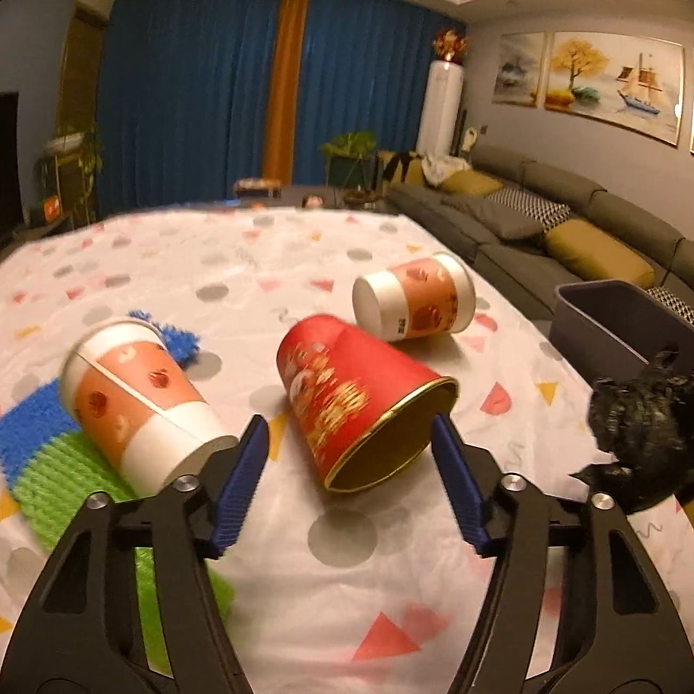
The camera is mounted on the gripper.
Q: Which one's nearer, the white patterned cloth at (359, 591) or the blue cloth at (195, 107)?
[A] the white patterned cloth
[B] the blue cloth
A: A
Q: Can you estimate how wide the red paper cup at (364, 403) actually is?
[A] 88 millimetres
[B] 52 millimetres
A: A
